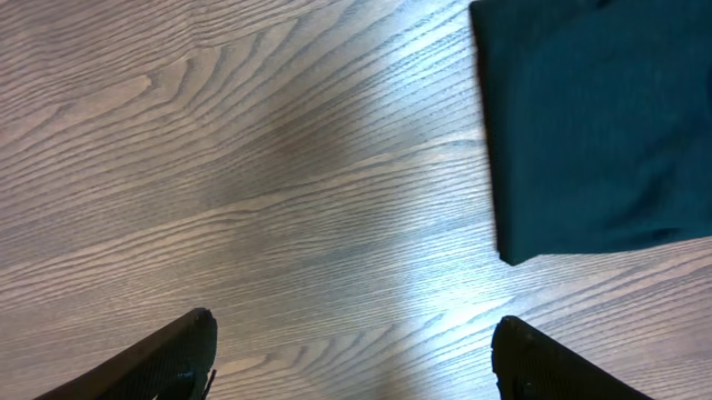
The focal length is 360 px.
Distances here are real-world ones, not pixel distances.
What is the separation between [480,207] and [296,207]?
15.9cm

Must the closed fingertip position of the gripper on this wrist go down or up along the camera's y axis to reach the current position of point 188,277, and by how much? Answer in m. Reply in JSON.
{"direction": "down", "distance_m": 0.040}

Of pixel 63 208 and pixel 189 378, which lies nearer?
pixel 189 378

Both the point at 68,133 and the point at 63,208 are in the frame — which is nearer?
the point at 68,133

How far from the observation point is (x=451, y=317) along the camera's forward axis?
0.347 meters

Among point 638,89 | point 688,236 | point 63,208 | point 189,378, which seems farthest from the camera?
point 63,208

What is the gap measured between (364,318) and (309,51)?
245 millimetres

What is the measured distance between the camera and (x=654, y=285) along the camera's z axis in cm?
32.7

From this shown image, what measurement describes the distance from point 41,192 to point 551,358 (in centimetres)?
41.4

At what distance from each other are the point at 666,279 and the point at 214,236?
0.414 m

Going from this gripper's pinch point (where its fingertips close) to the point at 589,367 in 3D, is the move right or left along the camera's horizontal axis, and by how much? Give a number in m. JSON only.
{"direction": "right", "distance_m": 0.044}

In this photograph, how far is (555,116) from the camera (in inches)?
11.08

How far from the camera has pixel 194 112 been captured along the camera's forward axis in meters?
0.296

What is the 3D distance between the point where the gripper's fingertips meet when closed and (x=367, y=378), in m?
0.318

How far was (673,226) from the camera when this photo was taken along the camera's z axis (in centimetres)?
29.7

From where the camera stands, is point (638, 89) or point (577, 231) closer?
point (638, 89)

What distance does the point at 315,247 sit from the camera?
0.330 metres

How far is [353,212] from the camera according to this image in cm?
31.8

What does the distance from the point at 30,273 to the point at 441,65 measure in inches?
17.00

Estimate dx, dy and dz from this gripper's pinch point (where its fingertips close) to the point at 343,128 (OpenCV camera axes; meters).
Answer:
(-0.011, -0.093, 0.199)

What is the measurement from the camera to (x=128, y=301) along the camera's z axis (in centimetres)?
35.8

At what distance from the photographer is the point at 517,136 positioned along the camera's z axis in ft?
0.941

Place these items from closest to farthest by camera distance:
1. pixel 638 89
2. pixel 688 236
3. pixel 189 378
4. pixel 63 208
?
1. pixel 189 378
2. pixel 638 89
3. pixel 688 236
4. pixel 63 208

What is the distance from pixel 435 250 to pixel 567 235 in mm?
113

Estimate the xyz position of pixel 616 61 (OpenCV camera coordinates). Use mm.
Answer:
(195, -105, 268)

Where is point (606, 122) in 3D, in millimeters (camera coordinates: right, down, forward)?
(195, -61, 280)

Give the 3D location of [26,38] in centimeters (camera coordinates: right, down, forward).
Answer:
(-26.1, -12.8, 28.3)
